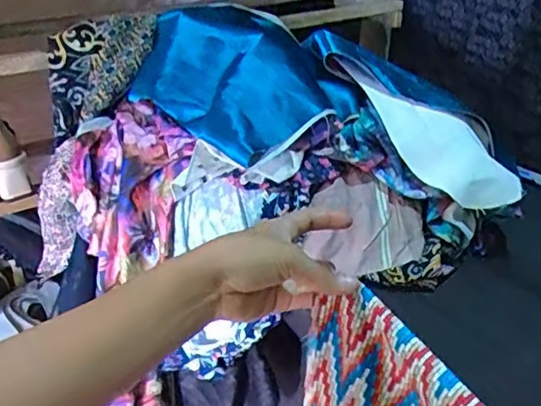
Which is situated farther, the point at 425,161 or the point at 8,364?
the point at 425,161

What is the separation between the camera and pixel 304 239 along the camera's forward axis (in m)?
0.679

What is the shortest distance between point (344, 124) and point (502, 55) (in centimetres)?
50.5

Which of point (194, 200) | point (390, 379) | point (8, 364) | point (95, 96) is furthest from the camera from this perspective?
point (95, 96)

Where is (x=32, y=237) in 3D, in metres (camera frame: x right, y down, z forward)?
(-0.414, 0.060, 0.991)

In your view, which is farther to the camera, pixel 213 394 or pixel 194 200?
pixel 213 394

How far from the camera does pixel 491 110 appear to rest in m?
1.097

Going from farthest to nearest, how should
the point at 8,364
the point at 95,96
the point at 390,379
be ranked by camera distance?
the point at 95,96 → the point at 390,379 → the point at 8,364

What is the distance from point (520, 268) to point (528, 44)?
0.490 meters

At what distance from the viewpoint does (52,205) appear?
803mm

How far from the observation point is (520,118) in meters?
1.033

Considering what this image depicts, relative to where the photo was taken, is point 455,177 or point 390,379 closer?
point 390,379

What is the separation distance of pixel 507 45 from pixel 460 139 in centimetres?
41.5

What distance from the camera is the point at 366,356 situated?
398 mm

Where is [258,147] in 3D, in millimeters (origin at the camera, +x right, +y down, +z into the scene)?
(-14, -62, 642)

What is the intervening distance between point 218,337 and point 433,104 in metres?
0.426

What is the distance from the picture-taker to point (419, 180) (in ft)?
2.367

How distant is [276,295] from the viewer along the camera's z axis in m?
0.400

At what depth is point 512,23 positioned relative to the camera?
3.422ft

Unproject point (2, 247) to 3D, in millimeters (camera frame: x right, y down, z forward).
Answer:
(-474, 79, 1007)

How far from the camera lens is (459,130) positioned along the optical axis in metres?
0.763

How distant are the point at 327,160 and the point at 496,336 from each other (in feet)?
0.921

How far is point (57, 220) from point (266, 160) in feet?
1.153
